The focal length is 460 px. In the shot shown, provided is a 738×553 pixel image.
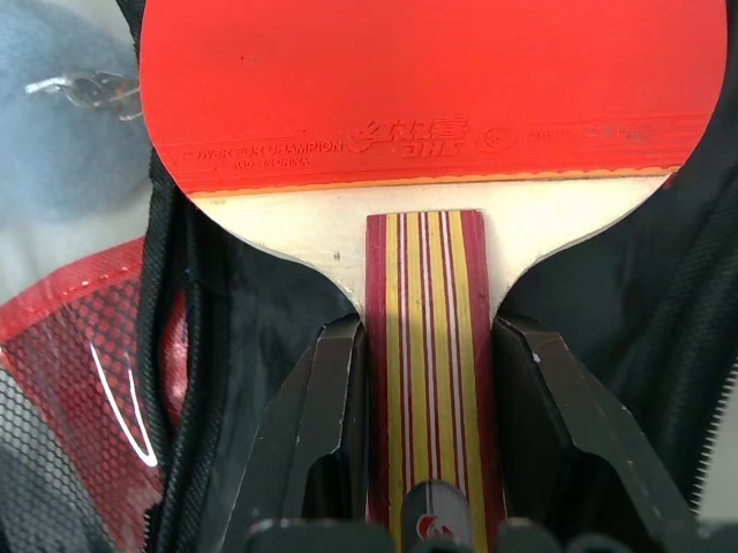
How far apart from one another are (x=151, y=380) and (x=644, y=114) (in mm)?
139

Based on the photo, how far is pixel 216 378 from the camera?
4.88 inches

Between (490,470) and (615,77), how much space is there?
8.6 cm

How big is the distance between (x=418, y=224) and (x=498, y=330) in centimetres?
2.7

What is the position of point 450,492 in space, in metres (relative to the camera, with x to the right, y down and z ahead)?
(0.015, 0.037, 0.076)

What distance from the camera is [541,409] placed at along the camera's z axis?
0.217 feet

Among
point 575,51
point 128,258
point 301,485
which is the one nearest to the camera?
point 301,485

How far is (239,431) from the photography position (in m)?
0.12

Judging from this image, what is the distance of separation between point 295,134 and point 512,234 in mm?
53

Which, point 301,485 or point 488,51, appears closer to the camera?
point 301,485

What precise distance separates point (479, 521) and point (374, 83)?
90 mm

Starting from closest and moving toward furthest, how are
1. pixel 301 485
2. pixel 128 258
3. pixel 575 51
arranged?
pixel 301 485, pixel 575 51, pixel 128 258

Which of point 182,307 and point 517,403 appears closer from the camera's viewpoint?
point 517,403

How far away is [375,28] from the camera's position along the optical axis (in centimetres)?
10.0

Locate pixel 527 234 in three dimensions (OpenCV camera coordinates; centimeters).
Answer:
(3.4, -0.9, 9.5)

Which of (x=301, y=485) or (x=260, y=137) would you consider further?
(x=260, y=137)

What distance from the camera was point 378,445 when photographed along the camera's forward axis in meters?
0.08

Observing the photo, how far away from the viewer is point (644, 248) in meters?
0.11

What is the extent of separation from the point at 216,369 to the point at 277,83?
0.07 metres

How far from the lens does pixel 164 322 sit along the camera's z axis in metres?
0.13

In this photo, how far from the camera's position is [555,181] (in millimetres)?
98

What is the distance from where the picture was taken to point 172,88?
10.5 centimetres

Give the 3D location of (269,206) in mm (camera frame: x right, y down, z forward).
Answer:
(-21, -15, 100)
